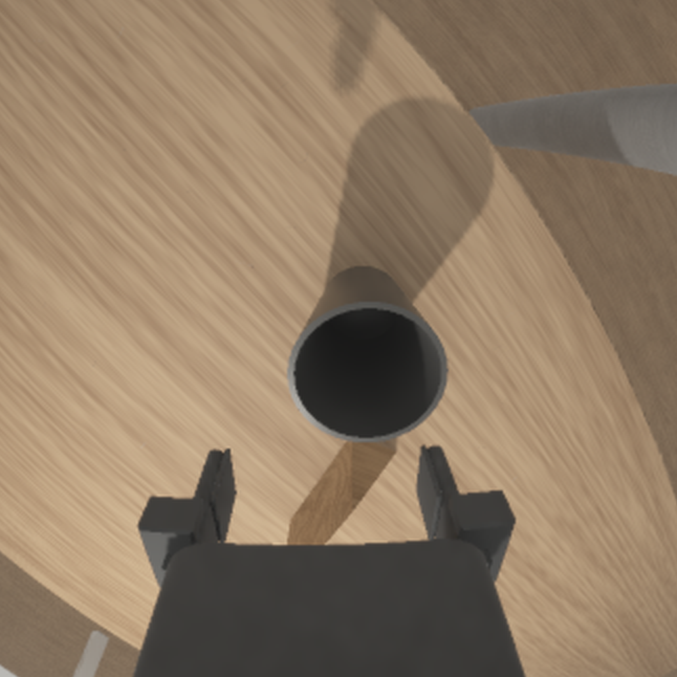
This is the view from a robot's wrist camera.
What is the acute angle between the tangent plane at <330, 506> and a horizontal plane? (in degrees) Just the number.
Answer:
90
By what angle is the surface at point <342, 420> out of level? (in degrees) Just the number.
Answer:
83
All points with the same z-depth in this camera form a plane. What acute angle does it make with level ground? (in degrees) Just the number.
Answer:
25
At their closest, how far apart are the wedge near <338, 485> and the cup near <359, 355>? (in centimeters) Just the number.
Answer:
6.4
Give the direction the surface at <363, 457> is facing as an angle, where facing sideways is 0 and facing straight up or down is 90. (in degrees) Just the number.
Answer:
0
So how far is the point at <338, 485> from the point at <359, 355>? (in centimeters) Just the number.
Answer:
9.4
